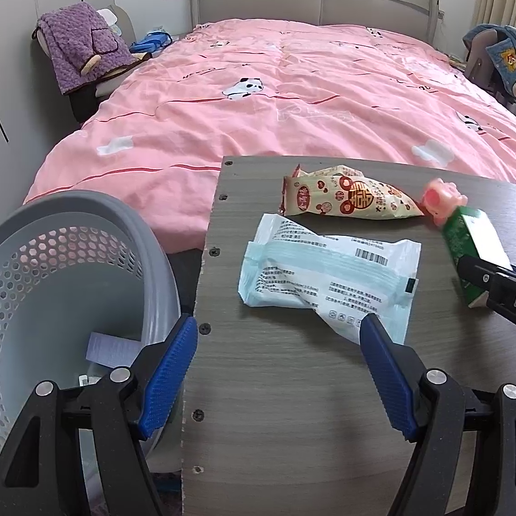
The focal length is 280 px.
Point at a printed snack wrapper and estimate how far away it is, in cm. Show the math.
Location: (339, 190)
Edges: (351, 216), (353, 168)
Size in the image = √((353 - 351)² + (216 - 168)²) = 48 px
Physical size ≈ 3.6 cm
Distance = focal length · physical size / size in the image = 280 · 3.6 / 48 = 21.0 cm
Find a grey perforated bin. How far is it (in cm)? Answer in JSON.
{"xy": [75, 264], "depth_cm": 25.3}
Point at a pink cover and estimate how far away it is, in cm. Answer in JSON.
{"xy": [240, 87], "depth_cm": 54.0}
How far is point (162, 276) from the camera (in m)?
0.159
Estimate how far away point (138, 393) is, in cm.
6.9
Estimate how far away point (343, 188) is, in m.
0.194
